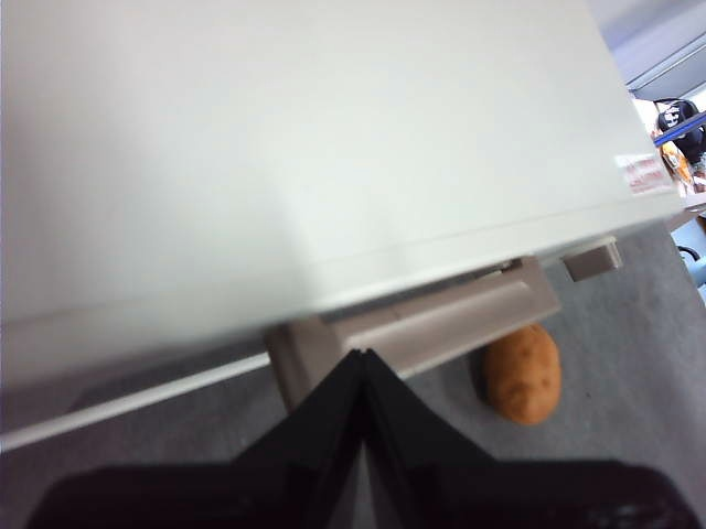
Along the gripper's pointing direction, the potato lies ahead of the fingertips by 24.2 centimeters.
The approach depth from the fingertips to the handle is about 5.2 centimeters.
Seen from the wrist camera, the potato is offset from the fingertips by 12.8 centimeters right.
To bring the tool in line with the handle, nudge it right.
